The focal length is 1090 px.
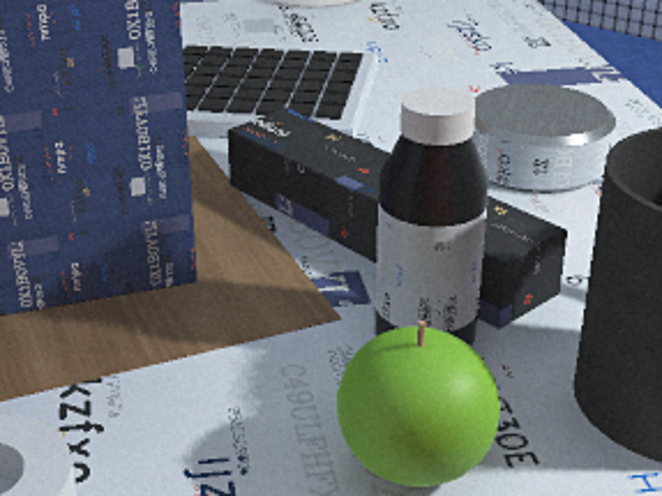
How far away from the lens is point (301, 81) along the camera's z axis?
72.7 centimetres

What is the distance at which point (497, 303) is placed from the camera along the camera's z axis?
0.504m

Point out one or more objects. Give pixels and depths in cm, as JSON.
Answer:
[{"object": "bottle", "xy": [432, 218], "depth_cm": 45.2}]

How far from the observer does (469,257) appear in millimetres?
468

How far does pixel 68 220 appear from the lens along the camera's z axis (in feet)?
1.641

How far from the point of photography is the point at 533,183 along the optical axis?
61.9 centimetres

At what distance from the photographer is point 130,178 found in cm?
50.1

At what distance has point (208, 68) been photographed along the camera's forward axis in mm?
750
